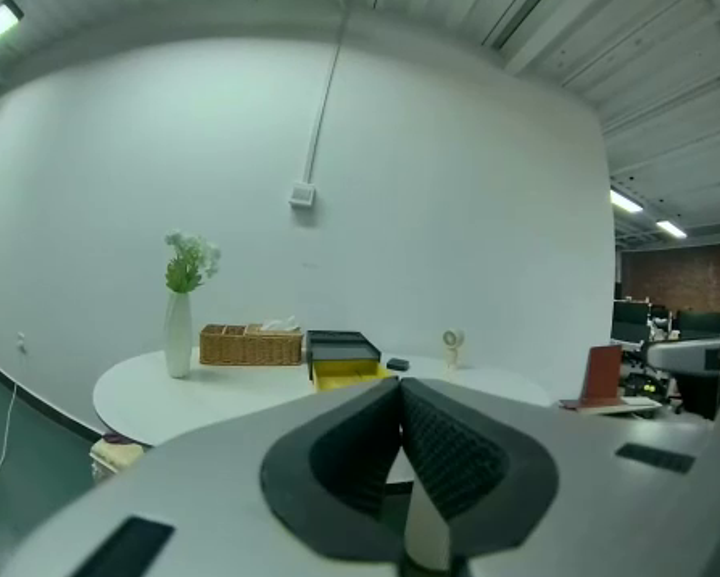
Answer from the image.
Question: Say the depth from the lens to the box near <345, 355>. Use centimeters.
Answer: 73.2 centimetres

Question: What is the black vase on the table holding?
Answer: The vase is white; it holds pale flowers with green leaves.

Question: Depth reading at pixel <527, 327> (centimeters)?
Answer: 105.5 centimetres

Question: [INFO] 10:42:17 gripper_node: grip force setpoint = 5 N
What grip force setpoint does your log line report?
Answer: 5 N

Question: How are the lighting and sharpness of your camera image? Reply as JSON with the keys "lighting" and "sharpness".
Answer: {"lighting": "indoor, somewhat dim", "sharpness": "slightly soft"}

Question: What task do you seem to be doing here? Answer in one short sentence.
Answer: I seem to be reaching toward the items on a white table, perhaps to pick one up.

